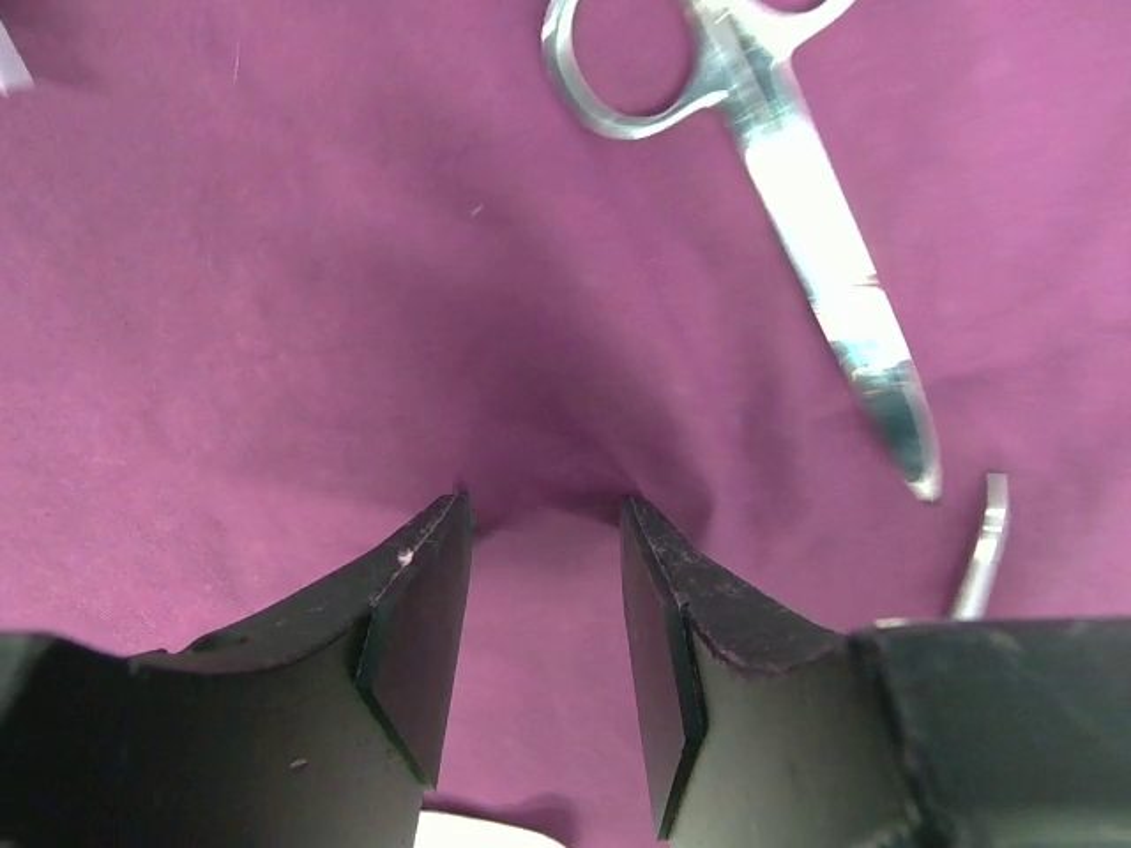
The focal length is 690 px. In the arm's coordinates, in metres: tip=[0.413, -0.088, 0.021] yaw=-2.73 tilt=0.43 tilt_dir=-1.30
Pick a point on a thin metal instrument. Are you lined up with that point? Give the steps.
Thin metal instrument: at (748, 39)
Going straight down, the gripper lands at: (543, 507)
Offset right in the picture ≈ 0.034 m
Offset up in the picture ≈ 0.088 m
Picture right, in the arm's axes = (cos(yaw), sin(yaw)) = (cos(-2.73), sin(-2.73)) = (-0.916, -0.400)
Picture up, in the arm's axes = (-sin(yaw), cos(yaw)) = (0.400, -0.916)
Move = offset right × picture right + offset up × picture up = 0.034 × (-0.916, -0.400) + 0.088 × (0.400, -0.916) = (0.004, -0.094) m
Goal = tip + move = (0.413, -0.088) + (0.004, -0.094) = (0.417, -0.182) m
Length of the move = √(0.004² + (-0.094)²) = 0.094 m
Lined up (within 0.02 m)? 0.094 ≥ 0.02, so no
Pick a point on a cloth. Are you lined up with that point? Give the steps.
Cloth: at (331, 278)
Going straight down, the gripper lands at: (543, 507)
Offset right in the picture ≈ -0.037 m
Offset up in the picture ≈ 0.051 m
Picture right, in the arm's axes = (cos(yaw), sin(yaw)) = (cos(-2.73), sin(-2.73)) = (-0.916, -0.400)
Picture up, in the arm's axes = (-sin(yaw), cos(yaw)) = (0.400, -0.916)
Move = offset right × picture right + offset up × picture up = -0.037 × (-0.916, -0.400) + 0.051 × (0.400, -0.916) = (0.054, -0.032) m
Goal = tip + move = (0.413, -0.088) + (0.054, -0.032) = (0.467, -0.120) m
Length of the move = √(0.054² + (-0.032)²) = 0.063 m
Lined up (within 0.02 m)? 0.063 ≥ 0.02, so no
